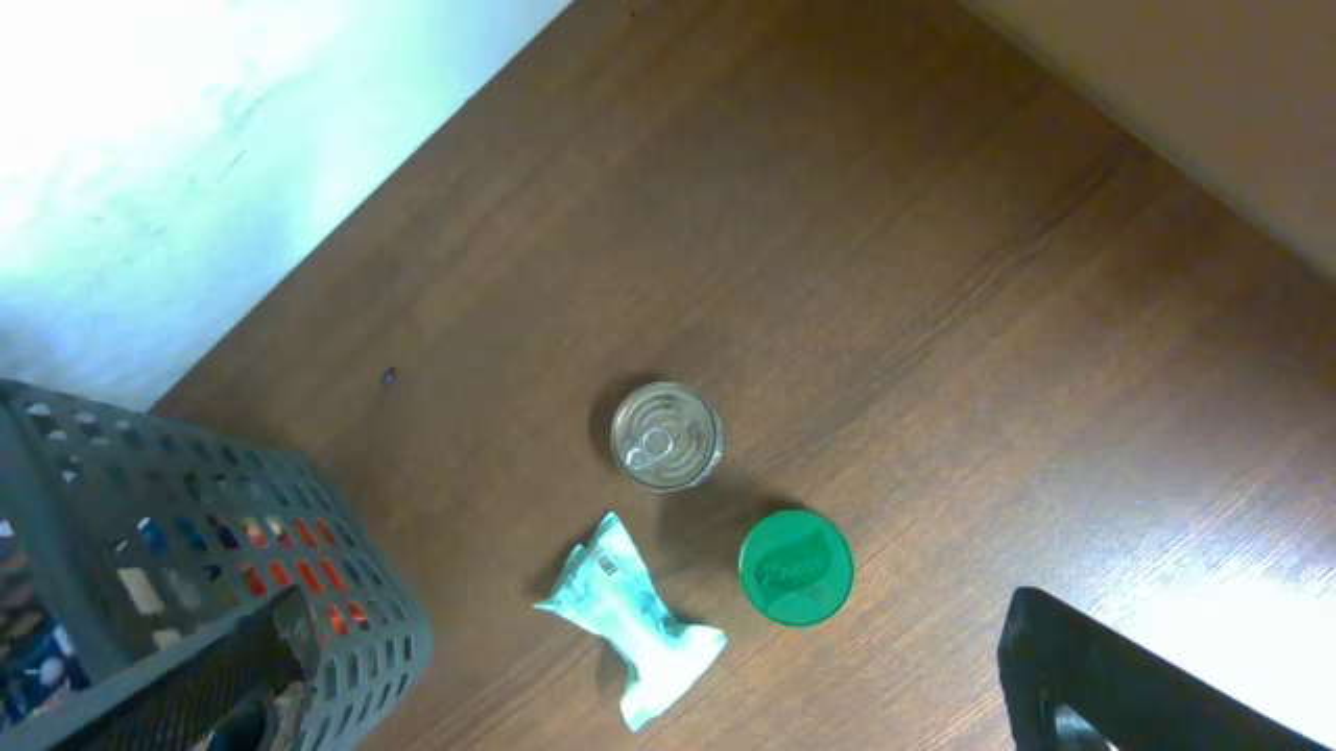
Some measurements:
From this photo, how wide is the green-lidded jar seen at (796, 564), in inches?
2.5 inches
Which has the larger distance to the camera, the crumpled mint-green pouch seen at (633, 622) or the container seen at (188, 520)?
the crumpled mint-green pouch
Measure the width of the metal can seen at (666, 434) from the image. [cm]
8.0 centimetres
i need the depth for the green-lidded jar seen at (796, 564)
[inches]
15.3 inches
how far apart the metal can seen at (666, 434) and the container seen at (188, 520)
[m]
0.281 metres
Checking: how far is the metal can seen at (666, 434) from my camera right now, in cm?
47.1 centimetres
